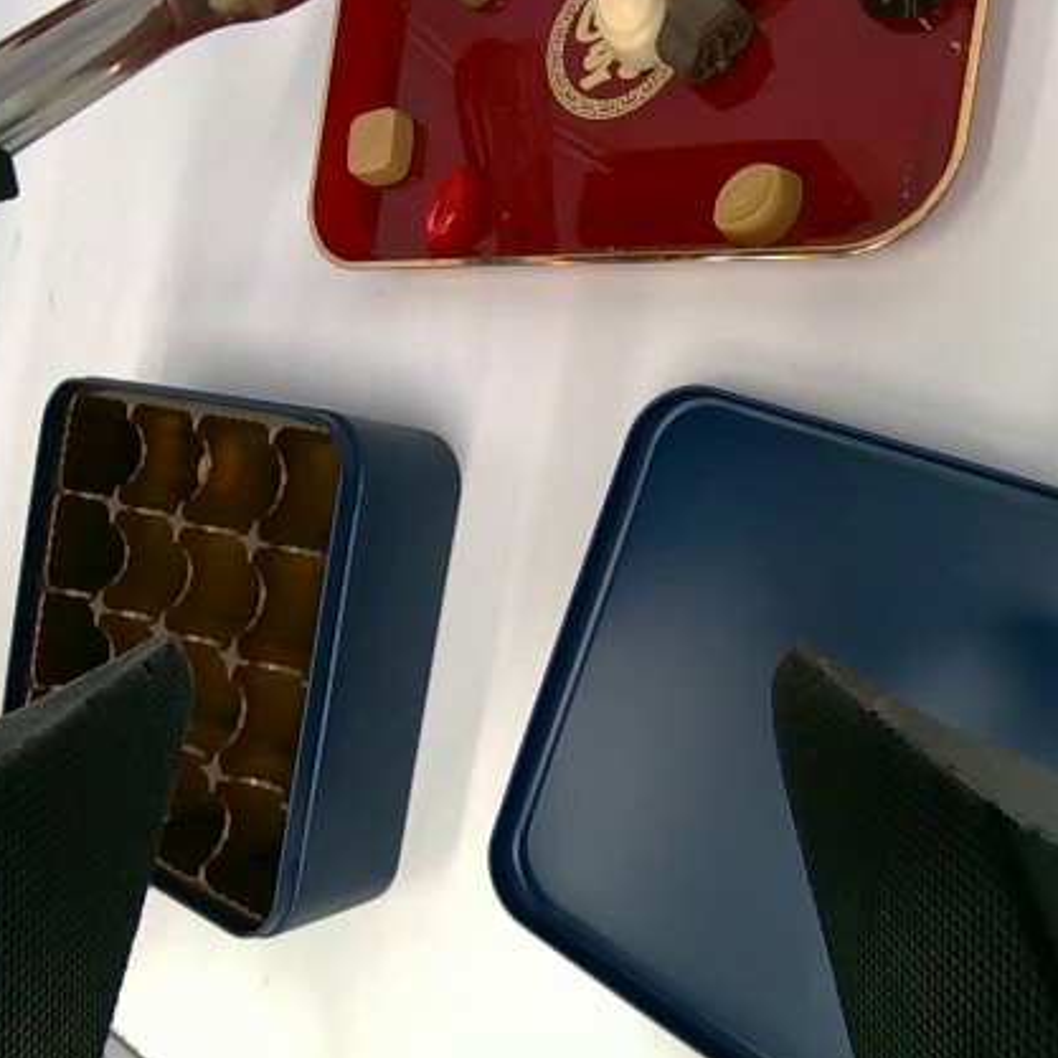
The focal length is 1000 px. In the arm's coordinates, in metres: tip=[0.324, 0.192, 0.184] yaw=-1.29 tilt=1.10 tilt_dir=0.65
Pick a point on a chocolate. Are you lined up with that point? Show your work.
Chocolate: pixel (709, 26)
Going straight down, the gripper lands at: (826, 659)
Offset right in the image: about -0.018 m
Offset up in the image: about 0.185 m
Image right, in the arm's axes = (cos(yaw), sin(yaw)) = (cos(-1.29), sin(-1.29)) = (0.277, -0.961)
Image up, in the arm's axes = (-sin(yaw), cos(yaw)) = (0.961, 0.277)
Move = offset right * image right + offset up * image up = -0.018 * (0.277, -0.961) + 0.185 * (0.961, 0.277) = (0.173, 0.069) m
Target = tip + move = (0.324, 0.192) + (0.173, 0.069) = (0.497, 0.261) m
Distance to move = sqrt(0.173^2 + 0.069^2) = 0.186 m
Lined up (within 0.02 m)? 0.186 >= 0.02, so no
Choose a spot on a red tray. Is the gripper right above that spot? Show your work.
Red tray: pixel (602, 166)
Going straight down, the gripper lands at: (826, 659)
Offset right in the image: about -0.067 m
Offset up in the image: about 0.164 m
Image right, in the arm's axes = (cos(yaw), sin(yaw)) = (cos(-1.29), sin(-1.29)) = (0.277, -0.961)
Image up, in the arm's axes = (-sin(yaw), cos(yaw)) = (0.961, 0.277)
Move = offset right * image right + offset up * image up = -0.067 * (0.277, -0.961) + 0.164 * (0.961, 0.277) = (0.139, 0.110) m
Target = tip + move = (0.324, 0.192) + (0.139, 0.110) = (0.463, 0.302) m
Distance to move = sqrt(0.139^2 + 0.110^2) = 0.177 m
Lined up (within 0.02 m)? 0.177 >= 0.02, so no
